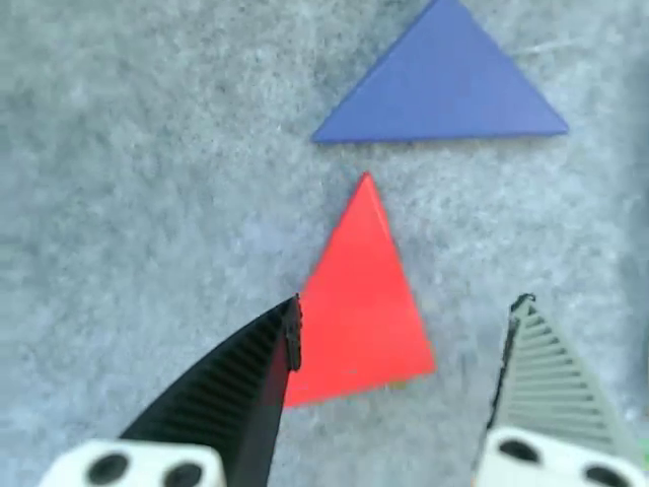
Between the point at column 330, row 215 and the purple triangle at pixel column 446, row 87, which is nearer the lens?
The purple triangle at pixel column 446, row 87
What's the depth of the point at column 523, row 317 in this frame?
10.8 cm
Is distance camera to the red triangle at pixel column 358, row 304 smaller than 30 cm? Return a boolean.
True
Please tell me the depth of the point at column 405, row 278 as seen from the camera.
13.9 cm
